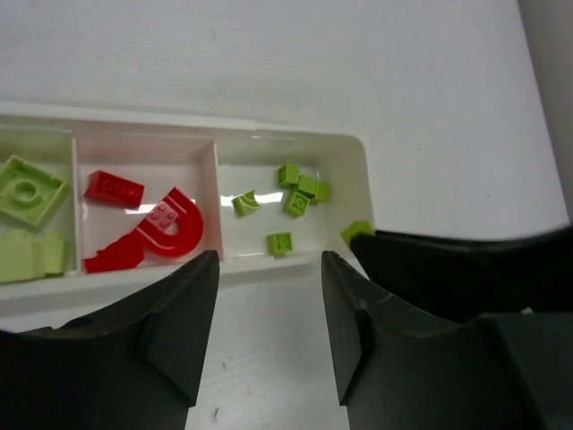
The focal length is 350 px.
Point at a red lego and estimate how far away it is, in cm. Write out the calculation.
Position in the image: (110, 188)
Endpoints: (111, 203), (118, 177)
Size in pixels = sqrt((118 - 111)^2 + (203 - 177)^2) = 27 px
Real size: about 1.8 cm
Depth = focal length * real size / size in pixels = 350 * 1.8 / 27 = 23.3 cm
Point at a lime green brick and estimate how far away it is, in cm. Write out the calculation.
Position in the image: (359, 227)
Endpoints: (343, 239), (371, 225)
Size in pixels = sqrt((371 - 343)^2 + (239 - 225)^2) = 31 px
Real size: about 2.1 cm
Depth = focal length * real size / size in pixels = 350 * 2.1 / 31 = 23.7 cm
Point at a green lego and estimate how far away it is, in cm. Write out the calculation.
Position in the image: (32, 194)
Endpoints: (15, 218), (41, 169)
Size in pixels = sqrt((41 - 15)^2 + (218 - 169)^2) = 55 px
Real size: about 3.1 cm
Depth = focal length * real size / size in pixels = 350 * 3.1 / 55 = 19.7 cm
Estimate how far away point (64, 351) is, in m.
0.04
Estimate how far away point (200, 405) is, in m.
0.25
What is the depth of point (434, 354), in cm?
4.6
